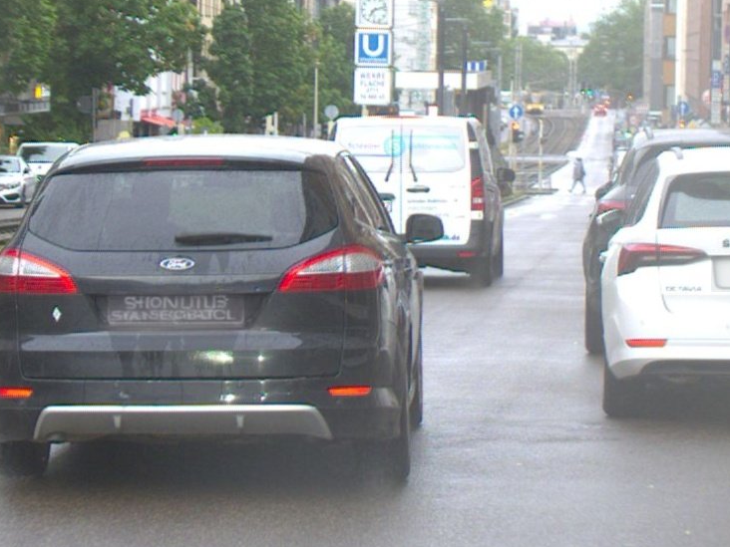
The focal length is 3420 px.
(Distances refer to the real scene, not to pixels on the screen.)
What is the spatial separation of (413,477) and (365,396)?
44 cm

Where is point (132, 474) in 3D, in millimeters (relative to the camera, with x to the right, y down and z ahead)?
(-922, 795, 13550)

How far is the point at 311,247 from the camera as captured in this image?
44.2 ft

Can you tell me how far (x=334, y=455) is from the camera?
1381 centimetres

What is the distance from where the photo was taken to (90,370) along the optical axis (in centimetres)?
1342

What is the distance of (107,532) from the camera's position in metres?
13.2

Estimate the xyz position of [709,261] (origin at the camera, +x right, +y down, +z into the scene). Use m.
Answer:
(1.73, -0.06, 17.39)

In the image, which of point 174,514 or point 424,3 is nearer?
point 174,514

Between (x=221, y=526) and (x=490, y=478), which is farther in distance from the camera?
(x=490, y=478)

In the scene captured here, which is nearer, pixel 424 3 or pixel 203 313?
pixel 203 313

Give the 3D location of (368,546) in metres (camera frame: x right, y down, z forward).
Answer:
(0.01, 1.06, 13.46)

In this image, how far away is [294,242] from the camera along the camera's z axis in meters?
13.5

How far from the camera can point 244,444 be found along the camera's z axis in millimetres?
13367

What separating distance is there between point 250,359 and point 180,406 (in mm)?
332

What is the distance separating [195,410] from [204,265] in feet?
1.86

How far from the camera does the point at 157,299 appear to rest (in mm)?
13402

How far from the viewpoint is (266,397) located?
43.9 feet

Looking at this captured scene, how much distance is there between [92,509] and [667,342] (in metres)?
4.54

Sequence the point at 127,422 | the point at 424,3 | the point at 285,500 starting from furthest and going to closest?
the point at 424,3 → the point at 285,500 → the point at 127,422

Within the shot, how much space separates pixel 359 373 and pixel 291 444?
39cm

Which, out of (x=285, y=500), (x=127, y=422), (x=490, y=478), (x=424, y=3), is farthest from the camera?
(x=424, y=3)

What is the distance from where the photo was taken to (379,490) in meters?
14.6

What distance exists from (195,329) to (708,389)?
17.3 ft
